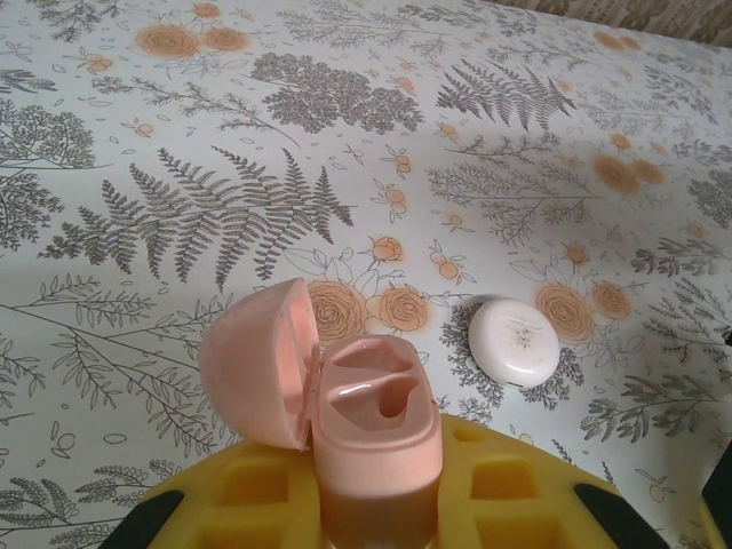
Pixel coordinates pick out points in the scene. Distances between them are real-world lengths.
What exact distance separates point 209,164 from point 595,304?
255 mm

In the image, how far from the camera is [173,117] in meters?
0.28

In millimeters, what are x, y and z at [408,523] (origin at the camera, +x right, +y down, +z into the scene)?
(6, 36, 64)

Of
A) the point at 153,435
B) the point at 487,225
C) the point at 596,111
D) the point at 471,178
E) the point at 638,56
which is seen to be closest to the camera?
the point at 153,435

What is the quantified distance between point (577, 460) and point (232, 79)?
12.53 inches

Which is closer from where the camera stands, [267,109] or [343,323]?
[343,323]

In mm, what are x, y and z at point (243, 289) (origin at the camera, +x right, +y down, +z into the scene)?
(-64, 7, 224)

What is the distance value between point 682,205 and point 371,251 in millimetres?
295

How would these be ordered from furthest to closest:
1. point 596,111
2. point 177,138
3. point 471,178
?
point 596,111
point 471,178
point 177,138

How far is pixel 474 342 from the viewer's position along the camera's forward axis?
23.0cm

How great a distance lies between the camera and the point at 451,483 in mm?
63

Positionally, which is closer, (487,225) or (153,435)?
(153,435)

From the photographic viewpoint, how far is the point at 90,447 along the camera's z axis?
170 millimetres

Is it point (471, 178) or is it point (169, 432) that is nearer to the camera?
point (169, 432)

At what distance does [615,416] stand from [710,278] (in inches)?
6.70

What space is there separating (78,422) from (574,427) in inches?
9.09

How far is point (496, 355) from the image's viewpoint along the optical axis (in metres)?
0.22

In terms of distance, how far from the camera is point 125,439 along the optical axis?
0.17 meters

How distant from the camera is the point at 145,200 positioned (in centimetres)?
23.8

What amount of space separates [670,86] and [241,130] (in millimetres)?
506

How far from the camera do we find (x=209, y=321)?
0.690ft

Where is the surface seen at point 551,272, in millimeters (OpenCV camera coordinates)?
(119, -2, 290)

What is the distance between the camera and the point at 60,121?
0.25 metres
